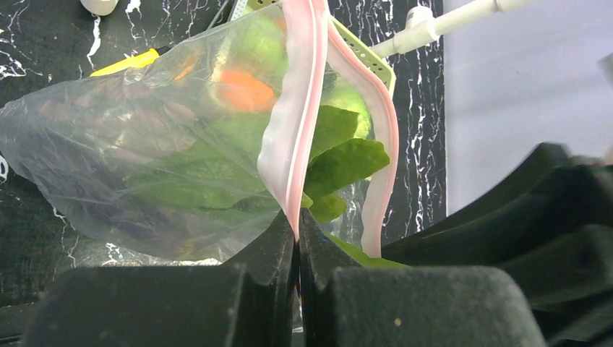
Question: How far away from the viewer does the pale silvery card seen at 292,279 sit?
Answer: No pale silvery card visible

